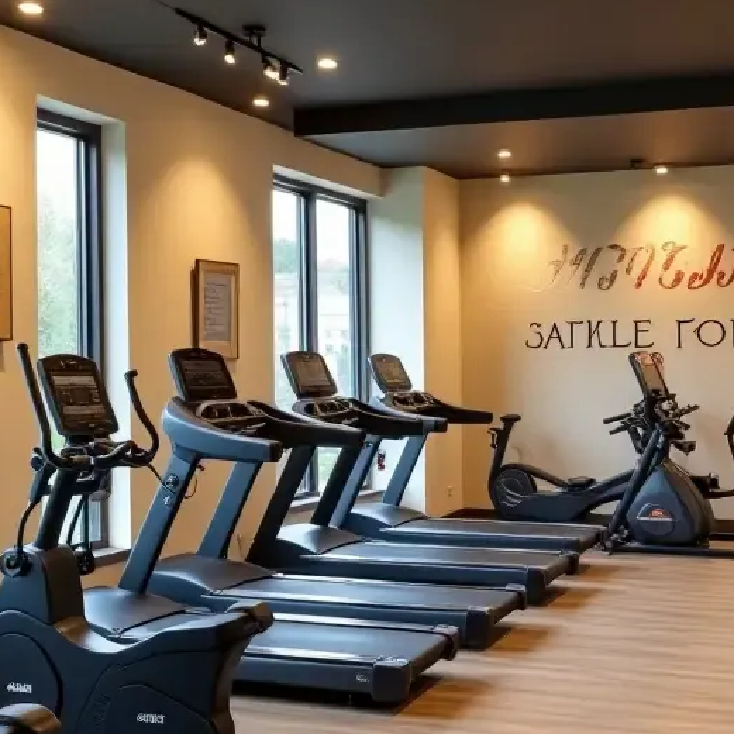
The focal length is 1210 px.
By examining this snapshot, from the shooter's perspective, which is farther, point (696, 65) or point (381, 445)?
point (381, 445)

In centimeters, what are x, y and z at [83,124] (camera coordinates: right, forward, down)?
(-155, 678, -133)

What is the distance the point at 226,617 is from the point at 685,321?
21.9 feet

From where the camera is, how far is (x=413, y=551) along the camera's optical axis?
7250 millimetres

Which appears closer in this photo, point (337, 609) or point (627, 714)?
point (627, 714)

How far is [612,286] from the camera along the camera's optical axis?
33.1ft

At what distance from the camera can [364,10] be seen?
6.00 meters

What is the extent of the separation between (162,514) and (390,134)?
13.9ft

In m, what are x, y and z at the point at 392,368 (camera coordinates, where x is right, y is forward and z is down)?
(0.18, 8.43, 0.01)

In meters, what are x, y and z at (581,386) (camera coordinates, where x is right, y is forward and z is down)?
(1.82, 10.21, 0.17)

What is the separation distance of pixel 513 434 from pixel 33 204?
5.43 m

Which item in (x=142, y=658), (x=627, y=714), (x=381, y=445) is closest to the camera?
(x=142, y=658)

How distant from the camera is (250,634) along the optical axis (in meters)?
4.08

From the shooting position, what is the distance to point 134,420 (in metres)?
6.68

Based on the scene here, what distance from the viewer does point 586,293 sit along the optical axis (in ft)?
33.4

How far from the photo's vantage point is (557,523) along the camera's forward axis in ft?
29.4

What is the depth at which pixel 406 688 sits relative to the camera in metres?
4.95

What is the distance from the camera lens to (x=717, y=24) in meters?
6.13

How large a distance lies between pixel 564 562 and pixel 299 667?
2455 mm

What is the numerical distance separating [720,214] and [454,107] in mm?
2886

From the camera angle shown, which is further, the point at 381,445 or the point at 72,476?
the point at 381,445

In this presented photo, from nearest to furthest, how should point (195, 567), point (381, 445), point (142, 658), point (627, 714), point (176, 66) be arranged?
point (142, 658), point (627, 714), point (195, 567), point (176, 66), point (381, 445)

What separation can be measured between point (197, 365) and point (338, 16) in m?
1.94
